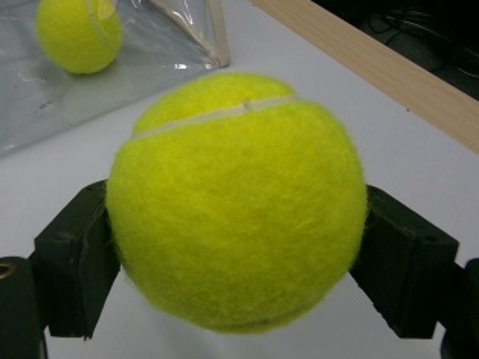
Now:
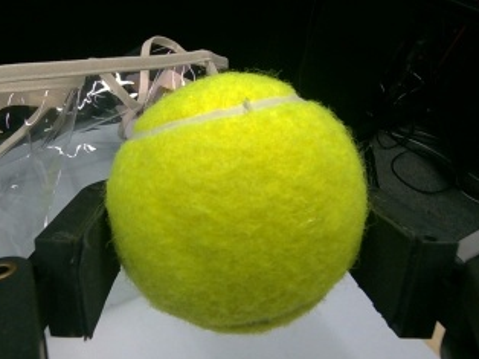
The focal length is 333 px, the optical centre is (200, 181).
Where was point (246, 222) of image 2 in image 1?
moved
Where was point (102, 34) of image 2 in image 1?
out of view
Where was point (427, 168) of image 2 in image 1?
[422, 49]
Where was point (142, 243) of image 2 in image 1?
moved
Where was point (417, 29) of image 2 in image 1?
out of view
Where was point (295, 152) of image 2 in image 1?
moved
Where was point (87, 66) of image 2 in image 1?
out of view
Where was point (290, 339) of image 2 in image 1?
hidden
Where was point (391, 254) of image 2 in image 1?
on the gripper
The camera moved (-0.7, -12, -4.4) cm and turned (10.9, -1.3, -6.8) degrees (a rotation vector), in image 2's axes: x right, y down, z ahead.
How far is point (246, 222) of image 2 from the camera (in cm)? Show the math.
Same point in image 1: it moved, so can't triangulate
Estimated depth ≈ 6.3 cm
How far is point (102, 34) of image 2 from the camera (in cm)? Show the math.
Same point in image 1: out of view, so can't triangulate
Estimated depth ≈ 109.9 cm
